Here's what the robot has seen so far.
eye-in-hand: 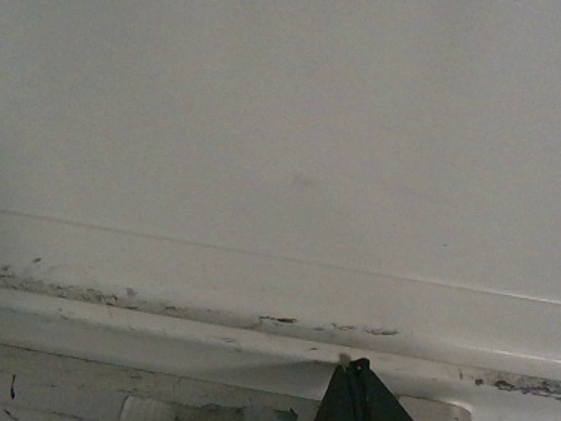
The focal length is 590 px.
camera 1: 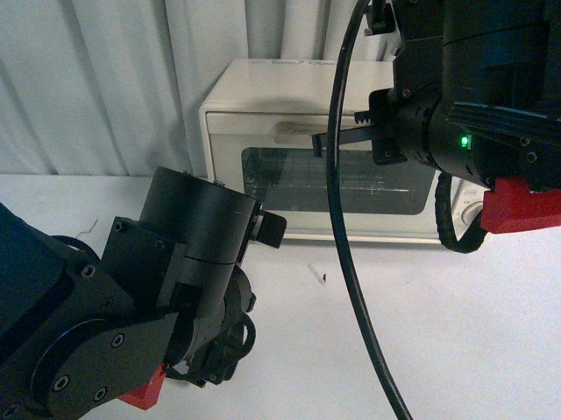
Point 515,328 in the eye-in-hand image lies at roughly 9.9 cm from the camera.
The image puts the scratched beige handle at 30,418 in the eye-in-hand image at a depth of 9.9 cm.
